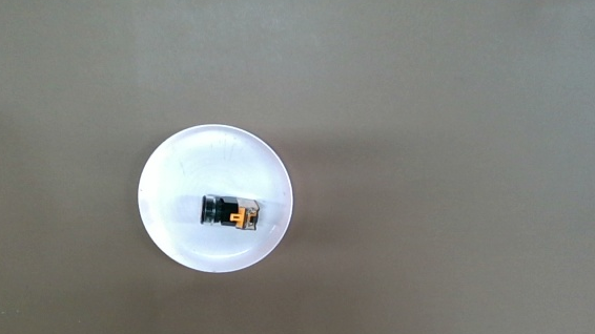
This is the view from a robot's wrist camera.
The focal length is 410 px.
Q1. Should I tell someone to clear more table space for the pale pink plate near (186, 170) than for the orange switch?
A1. yes

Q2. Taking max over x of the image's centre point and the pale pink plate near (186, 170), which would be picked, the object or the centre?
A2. the centre

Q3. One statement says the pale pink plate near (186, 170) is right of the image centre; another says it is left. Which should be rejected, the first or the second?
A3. the first

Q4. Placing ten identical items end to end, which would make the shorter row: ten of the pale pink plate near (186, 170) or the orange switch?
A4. the orange switch

